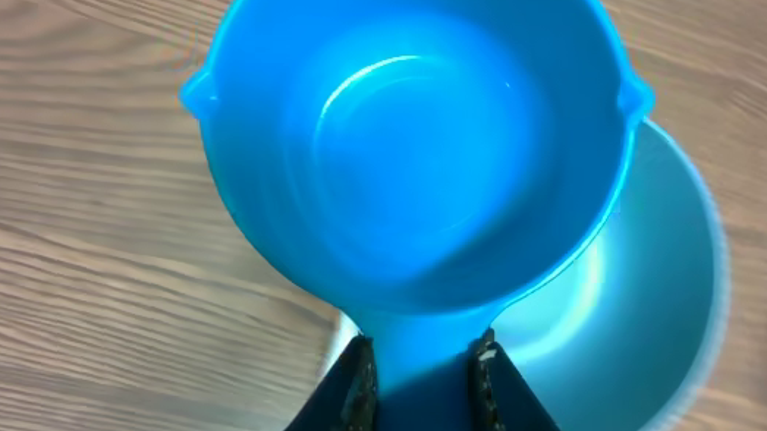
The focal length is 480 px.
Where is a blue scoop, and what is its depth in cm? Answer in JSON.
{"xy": [418, 98], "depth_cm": 13.3}
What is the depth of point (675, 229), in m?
0.230
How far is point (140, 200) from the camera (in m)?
0.266
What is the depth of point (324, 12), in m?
0.112
